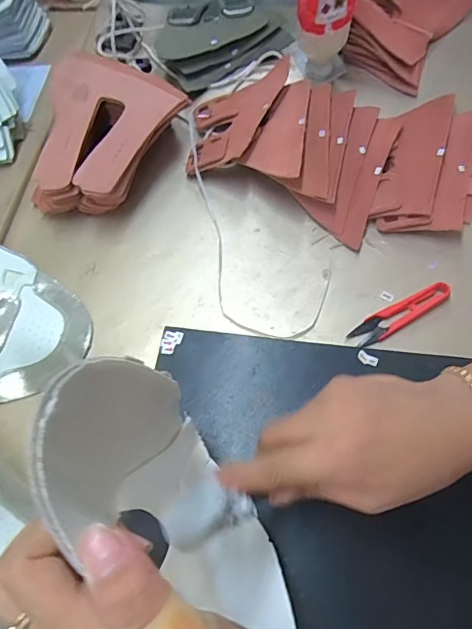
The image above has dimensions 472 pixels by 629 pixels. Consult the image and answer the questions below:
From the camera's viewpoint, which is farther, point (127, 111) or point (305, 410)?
point (127, 111)

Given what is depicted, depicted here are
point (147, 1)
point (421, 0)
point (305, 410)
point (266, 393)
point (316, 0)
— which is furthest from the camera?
point (147, 1)

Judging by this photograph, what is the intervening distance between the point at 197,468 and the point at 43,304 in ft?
0.730

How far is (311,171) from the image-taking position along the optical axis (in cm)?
45.8

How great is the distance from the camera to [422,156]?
18.55 inches

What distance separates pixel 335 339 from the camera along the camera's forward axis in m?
0.416

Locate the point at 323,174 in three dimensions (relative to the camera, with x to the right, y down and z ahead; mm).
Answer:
(88, -140, 459)

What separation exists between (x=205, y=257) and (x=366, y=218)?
0.165m

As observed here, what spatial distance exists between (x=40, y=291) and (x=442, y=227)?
39.7cm

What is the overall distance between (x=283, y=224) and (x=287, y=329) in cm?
11.9

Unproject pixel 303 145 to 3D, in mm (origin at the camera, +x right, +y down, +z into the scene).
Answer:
(69, -173, 467)

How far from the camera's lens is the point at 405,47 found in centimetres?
57.6

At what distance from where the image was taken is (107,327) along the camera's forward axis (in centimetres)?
43.9

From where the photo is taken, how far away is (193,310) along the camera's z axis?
442 mm

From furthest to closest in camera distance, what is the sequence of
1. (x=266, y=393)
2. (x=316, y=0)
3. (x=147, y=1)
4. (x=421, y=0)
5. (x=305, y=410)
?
(x=147, y=1) > (x=421, y=0) > (x=316, y=0) > (x=266, y=393) > (x=305, y=410)

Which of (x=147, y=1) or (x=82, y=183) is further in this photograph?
(x=147, y=1)

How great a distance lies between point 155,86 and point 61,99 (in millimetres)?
100

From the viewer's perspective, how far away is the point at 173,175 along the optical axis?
0.519m

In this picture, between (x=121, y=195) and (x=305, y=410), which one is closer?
(x=305, y=410)

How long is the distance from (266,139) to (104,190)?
0.177 metres

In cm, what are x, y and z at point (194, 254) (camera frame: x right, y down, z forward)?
(-4.2, -6.2, 47.1)

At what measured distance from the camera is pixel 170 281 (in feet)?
1.504

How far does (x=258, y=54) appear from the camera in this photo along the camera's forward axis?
0.573 metres
